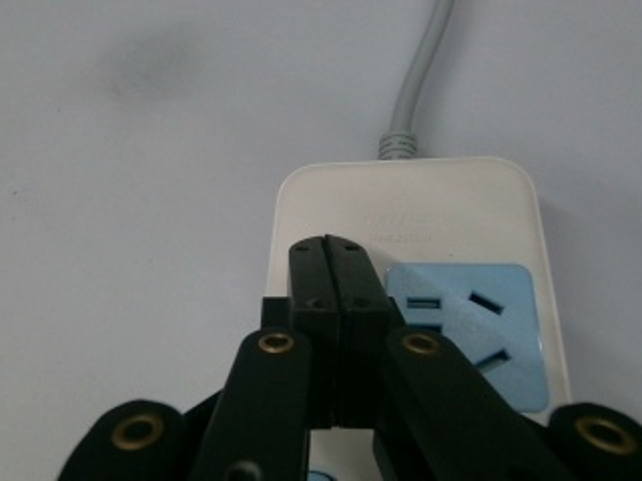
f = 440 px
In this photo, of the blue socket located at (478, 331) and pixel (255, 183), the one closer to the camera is the blue socket located at (478, 331).
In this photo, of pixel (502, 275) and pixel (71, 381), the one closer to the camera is pixel (502, 275).
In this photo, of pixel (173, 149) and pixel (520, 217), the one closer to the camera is pixel (520, 217).
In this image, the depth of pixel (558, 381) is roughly 99 mm.
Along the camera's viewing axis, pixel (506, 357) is 100 mm out.
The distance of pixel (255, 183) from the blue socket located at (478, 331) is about 96 mm.
